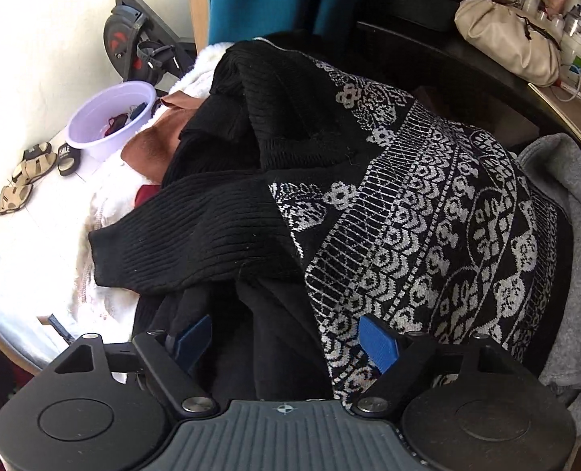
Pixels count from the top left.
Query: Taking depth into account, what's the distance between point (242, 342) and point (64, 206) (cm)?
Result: 123.3 cm
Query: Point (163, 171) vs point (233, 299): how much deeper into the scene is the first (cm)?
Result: 10.2 cm
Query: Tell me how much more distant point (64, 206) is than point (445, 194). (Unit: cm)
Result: 80.5 cm
